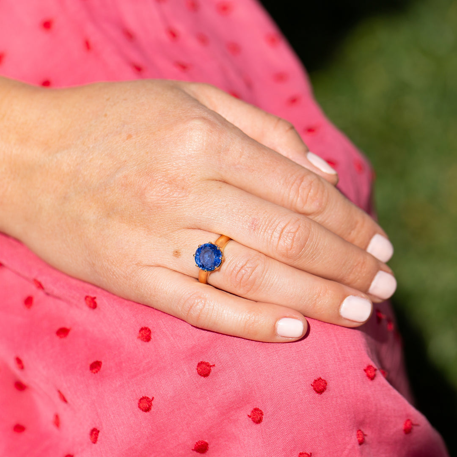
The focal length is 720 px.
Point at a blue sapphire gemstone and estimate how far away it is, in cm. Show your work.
Location: (208, 257)
Opposite edges: (206, 271), (210, 243)
Size in the image = sqrt((210 - 206)^2 + (271 - 243)^2) = 28 px
Actual size ≈ 1.1 cm
Depth = focal length * actual size / size in the image = 720 * 1.1 / 28 = 28.3 cm
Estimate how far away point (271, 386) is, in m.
0.283
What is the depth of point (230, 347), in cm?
29.0
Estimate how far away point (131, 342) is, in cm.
29.4
